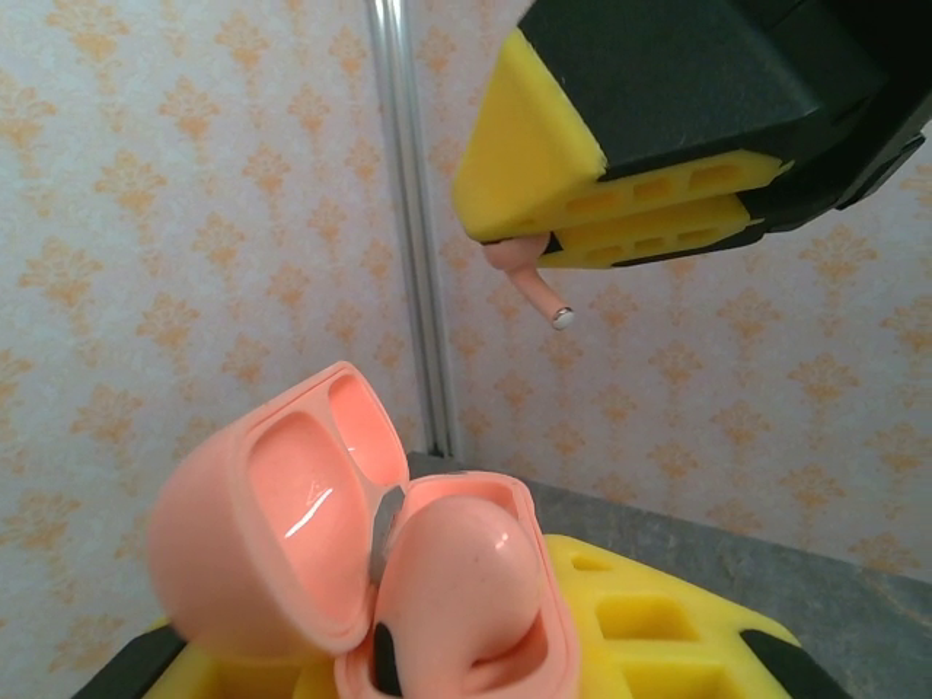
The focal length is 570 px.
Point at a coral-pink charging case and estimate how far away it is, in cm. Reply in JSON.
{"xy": [259, 530], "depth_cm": 5.2}
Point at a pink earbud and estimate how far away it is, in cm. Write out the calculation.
Position in the image: (457, 603)
Opposite edges: (382, 581), (531, 623)
Apparent size = sqrt((531 - 382)^2 + (623 - 581)^2) = 155 px
True size ≈ 1.7 cm
Depth = focal length * true size / apparent size = 570 * 1.7 / 155 = 6.3 cm
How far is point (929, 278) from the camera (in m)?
0.489
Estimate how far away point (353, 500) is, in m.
0.073
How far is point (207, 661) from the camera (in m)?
0.063
